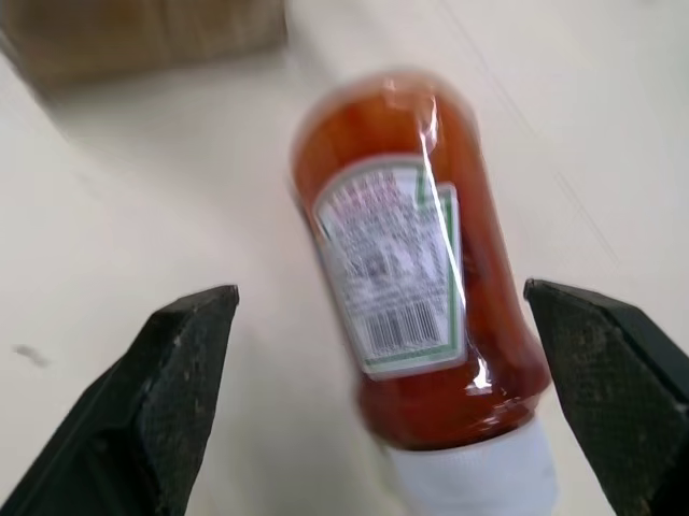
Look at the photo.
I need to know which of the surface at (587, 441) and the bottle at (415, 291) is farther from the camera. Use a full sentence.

Of the two, the surface at (587, 441) and the bottle at (415, 291), the farther is the bottle at (415, 291).

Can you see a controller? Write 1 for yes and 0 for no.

0

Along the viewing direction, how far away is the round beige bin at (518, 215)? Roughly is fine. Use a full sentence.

This photo doesn't show any round beige bin.

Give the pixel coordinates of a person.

I don't see the person anywhere in the frame.

